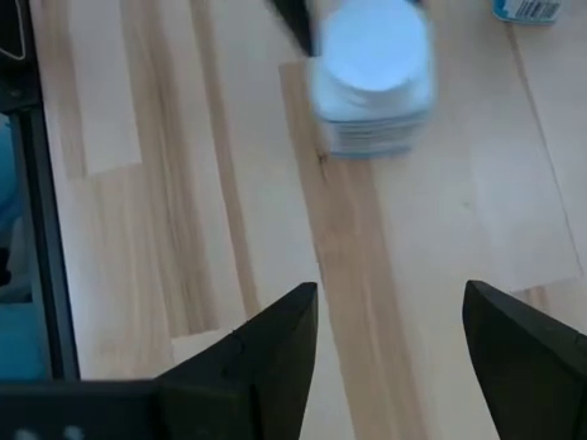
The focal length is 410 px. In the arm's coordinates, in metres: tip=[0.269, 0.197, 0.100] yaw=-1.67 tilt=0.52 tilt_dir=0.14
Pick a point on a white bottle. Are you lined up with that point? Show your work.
White bottle: pixel (372, 95)
Going straight down, the gripper lands at: (403, 295)
Gap right in the picture ≈ -0.008 m
Gap up in the picture ≈ 0.071 m
Picture right, in the arm's axes = (cos(yaw), sin(yaw)) = (cos(-1.67), sin(-1.67)) = (-0.099, -0.995)
Picture up, in the arm's axes = (-sin(yaw), cos(yaw)) = (0.995, -0.099)
Move = gap right × picture right + gap up × picture up = -0.008 × (-0.099, -0.995) + 0.071 × (0.995, -0.099) = (0.071, 0.001) m
Goal = tip + move = (0.269, 0.197) + (0.071, 0.001) = (0.340, 0.198) m
Length of the move = √(0.071² + 0.001²) = 0.071 m
Lined up (within 0.02 m)? 0.071 ≥ 0.02, so no
